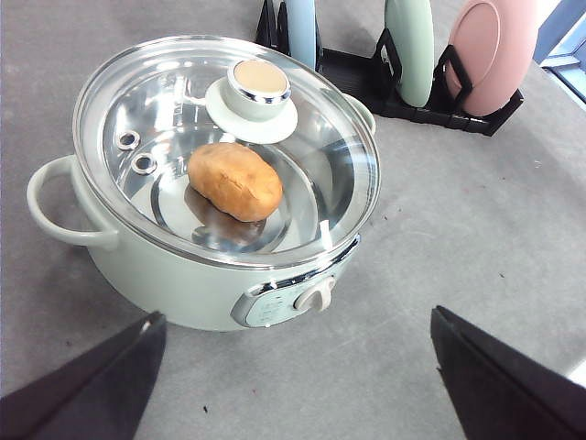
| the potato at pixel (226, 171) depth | 365 millimeters |
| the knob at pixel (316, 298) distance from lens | 327 millimeters |
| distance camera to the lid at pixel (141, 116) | 370 millimeters |
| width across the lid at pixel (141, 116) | 242 millimeters |
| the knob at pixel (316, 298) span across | 32 millimeters |
